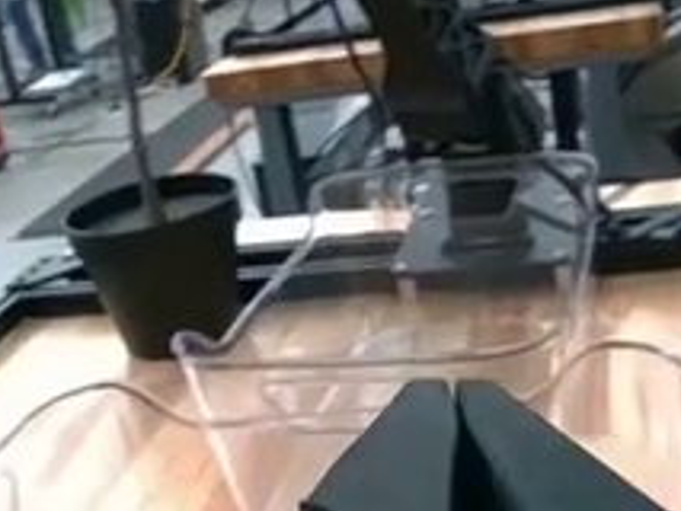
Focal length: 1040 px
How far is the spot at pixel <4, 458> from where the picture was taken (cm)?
63.8 cm
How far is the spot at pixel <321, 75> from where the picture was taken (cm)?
193.0 cm
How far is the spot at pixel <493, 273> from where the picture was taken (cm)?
72.5 cm
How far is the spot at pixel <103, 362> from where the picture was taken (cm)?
74.3 cm
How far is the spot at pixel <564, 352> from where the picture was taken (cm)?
62.6 cm
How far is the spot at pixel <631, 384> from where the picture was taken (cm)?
58.2 cm
